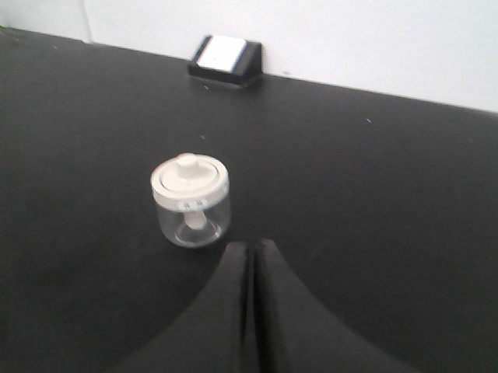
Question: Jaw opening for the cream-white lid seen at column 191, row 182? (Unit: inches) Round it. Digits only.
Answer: 3

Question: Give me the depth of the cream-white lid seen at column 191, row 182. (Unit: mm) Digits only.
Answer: 397

